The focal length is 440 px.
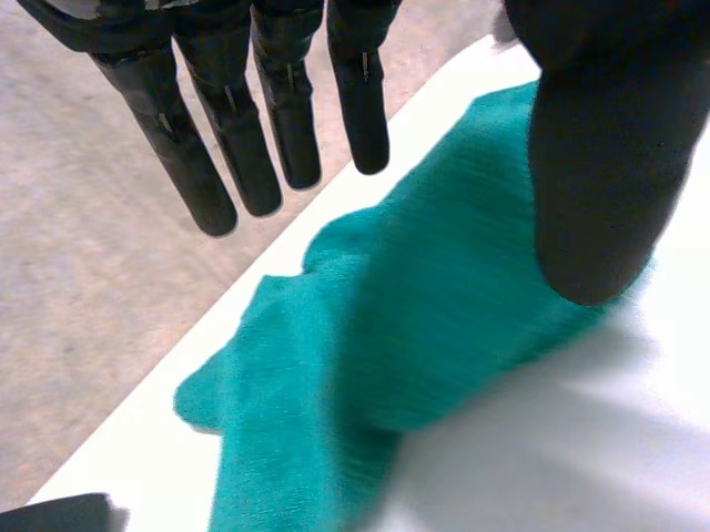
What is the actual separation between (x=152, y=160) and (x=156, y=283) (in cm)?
17.7

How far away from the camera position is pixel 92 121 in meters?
0.584

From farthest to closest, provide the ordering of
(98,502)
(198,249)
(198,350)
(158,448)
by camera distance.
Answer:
(198,249) > (198,350) > (158,448) > (98,502)

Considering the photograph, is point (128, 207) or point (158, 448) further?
point (128, 207)

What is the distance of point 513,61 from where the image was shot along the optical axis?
0.535 meters

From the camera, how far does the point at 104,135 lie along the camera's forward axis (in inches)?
23.27

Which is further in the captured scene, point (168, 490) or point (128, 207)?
point (128, 207)

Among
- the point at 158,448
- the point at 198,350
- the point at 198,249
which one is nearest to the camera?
the point at 158,448

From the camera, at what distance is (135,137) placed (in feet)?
2.004

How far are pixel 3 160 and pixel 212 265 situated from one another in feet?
0.932

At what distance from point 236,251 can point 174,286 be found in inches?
4.18

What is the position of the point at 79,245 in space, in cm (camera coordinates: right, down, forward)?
(-36.9, -3.2, 57.6)

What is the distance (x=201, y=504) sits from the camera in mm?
261

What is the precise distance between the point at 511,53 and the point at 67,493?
29.02 inches

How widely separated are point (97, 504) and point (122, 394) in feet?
1.141

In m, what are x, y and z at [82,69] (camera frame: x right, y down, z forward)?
(-0.366, -0.269, 0.578)

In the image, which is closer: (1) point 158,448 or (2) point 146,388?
(1) point 158,448

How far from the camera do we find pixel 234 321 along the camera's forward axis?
19.86 inches

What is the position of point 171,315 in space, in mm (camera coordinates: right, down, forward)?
(-270, 67, 634)

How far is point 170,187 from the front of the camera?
2.079 feet

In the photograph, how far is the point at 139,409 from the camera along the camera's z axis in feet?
1.654

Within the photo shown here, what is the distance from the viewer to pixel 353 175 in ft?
2.218

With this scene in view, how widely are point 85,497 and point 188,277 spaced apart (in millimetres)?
394
